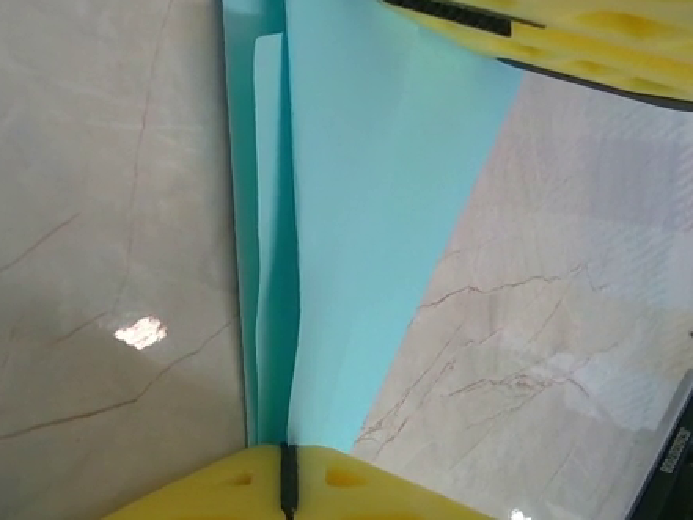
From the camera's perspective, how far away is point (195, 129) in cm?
7.2

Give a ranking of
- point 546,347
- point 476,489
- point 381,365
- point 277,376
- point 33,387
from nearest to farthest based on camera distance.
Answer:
point 33,387
point 277,376
point 381,365
point 476,489
point 546,347

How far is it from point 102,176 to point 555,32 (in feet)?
0.20

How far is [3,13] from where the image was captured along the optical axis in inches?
2.08

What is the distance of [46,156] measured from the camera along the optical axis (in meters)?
0.06

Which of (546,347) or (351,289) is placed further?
(546,347)

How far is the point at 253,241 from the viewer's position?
8.2cm

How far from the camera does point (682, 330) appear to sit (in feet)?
1.16

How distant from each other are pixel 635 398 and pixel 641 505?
8.7cm

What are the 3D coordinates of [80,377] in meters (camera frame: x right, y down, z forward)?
(-0.029, 0.013, 0.066)

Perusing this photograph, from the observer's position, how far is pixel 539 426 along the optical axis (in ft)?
0.63

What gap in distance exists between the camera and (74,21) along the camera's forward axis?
58 mm

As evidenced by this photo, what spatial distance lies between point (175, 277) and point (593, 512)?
25.2cm

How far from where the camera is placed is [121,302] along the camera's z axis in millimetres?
68

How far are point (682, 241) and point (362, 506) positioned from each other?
11.45 inches

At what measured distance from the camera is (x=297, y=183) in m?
0.09

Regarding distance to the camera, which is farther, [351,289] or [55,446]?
[351,289]

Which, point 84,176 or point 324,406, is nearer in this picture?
point 84,176

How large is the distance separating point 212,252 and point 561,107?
11.6 cm

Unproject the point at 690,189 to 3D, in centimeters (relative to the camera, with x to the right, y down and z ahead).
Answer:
(16.1, -3.3, 30.4)

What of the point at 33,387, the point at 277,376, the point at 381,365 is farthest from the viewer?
the point at 381,365

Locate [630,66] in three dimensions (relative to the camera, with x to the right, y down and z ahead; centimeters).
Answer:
(4.1, -2.8, 9.4)

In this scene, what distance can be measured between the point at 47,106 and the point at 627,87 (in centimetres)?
9.8
